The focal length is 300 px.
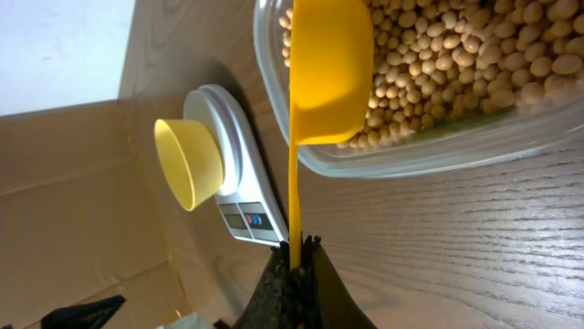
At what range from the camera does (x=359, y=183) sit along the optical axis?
9.67 inches

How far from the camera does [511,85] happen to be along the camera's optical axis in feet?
0.358

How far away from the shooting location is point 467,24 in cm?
12.2

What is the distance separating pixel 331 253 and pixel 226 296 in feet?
1.465

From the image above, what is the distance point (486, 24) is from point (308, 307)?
12.8 cm

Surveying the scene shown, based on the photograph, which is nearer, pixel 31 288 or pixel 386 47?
pixel 386 47

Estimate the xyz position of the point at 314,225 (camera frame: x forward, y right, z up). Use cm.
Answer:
(31.4, 2.7, -6.6)

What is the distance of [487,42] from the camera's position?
116 mm

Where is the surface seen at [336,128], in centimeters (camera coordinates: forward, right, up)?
(11.3, 1.8, 1.3)

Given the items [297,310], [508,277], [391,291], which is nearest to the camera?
[297,310]

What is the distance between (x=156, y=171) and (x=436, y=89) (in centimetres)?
85.5

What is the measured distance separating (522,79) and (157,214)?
1120 mm

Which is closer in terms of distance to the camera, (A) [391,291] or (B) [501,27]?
(B) [501,27]

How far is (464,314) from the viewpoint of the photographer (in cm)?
20.4

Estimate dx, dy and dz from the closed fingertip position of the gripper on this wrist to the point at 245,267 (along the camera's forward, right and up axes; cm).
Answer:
(41.2, -7.4, -14.4)

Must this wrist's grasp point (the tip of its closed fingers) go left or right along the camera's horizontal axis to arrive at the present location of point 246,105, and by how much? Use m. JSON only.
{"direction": "left", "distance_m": 0.050}

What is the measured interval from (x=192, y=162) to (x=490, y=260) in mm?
279

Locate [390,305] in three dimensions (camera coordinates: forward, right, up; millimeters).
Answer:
(259, 89, -125)

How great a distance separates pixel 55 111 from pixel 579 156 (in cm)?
121.4

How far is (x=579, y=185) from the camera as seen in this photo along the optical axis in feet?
0.451

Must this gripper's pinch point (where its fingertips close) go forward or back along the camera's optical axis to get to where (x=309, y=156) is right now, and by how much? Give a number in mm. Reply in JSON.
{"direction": "forward", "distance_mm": 77}

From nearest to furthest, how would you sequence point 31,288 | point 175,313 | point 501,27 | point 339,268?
1. point 501,27
2. point 339,268
3. point 31,288
4. point 175,313

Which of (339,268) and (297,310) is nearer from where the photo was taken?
(297,310)

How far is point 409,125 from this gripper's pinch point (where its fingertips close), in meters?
0.098

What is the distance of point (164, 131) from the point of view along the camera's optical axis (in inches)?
15.12

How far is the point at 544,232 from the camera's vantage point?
0.153 metres

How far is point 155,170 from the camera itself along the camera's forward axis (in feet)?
2.857
